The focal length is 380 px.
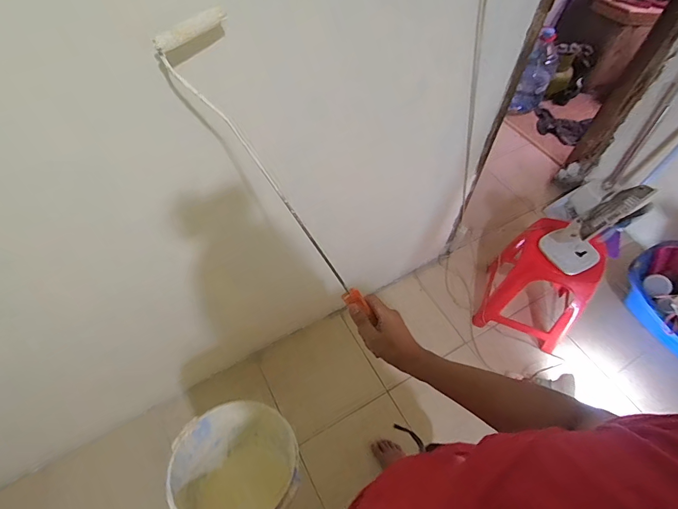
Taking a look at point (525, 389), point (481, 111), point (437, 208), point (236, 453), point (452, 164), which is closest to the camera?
point (525, 389)

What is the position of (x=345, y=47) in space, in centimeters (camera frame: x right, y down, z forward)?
(1.9, -55.7, 102.1)

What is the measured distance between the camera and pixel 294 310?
5.294 ft

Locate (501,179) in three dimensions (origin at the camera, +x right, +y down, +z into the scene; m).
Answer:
(0.965, -0.447, 2.258)

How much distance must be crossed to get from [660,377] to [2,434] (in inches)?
116.34

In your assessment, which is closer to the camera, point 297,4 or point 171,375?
point 297,4

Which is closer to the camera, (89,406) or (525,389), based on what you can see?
(525,389)

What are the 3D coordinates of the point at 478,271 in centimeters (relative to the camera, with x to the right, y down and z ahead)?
(69.8, 8.6, 189.9)

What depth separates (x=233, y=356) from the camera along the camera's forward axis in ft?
5.331

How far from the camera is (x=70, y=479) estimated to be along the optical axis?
56.98 inches

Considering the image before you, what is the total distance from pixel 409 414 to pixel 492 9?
54.48 inches

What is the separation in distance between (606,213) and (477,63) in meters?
0.595

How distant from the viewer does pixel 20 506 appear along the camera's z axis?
1.411 metres

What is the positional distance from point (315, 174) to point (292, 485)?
3.371 ft

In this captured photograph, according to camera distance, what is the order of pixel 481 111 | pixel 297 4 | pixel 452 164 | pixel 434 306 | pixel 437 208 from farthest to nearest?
pixel 434 306 > pixel 437 208 > pixel 452 164 > pixel 481 111 > pixel 297 4

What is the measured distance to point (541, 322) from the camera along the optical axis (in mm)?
1784

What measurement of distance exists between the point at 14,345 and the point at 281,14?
148.4 centimetres

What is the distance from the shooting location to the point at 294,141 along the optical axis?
133.4 cm

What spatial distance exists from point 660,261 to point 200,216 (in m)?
2.002

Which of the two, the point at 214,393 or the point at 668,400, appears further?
the point at 668,400

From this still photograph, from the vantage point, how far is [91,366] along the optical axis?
4.852ft

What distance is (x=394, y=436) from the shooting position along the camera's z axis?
1.513 m

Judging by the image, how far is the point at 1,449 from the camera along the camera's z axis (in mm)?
1433
